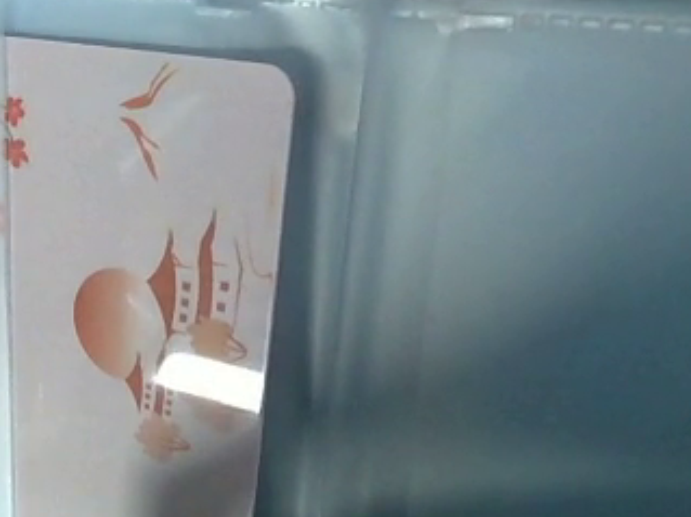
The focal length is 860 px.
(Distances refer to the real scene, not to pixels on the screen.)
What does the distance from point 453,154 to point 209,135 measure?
0.02 m

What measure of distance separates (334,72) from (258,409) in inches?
1.32

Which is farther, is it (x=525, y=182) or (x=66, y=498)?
(x=66, y=498)

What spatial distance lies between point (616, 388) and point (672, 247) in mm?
13

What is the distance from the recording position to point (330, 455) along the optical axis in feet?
0.28

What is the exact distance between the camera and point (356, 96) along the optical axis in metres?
0.08

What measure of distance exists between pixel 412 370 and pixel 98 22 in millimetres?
48

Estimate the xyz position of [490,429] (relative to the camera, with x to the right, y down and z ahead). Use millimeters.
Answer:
(13, 15, 79)

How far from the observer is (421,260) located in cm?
7.8

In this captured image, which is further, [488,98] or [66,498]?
[66,498]

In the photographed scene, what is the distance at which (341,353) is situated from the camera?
0.272ft

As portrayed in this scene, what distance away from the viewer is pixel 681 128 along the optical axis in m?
0.07

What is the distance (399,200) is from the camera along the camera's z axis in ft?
0.26

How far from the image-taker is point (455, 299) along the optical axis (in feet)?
0.26

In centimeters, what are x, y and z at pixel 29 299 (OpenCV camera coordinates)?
(-3.6, 0.5, 9.4)

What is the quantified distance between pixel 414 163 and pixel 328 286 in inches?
0.55

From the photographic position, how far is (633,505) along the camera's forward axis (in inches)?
2.99

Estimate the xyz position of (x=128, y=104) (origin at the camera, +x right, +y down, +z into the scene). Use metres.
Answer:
(-0.022, -0.016, 0.085)

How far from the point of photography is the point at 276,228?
8.0cm
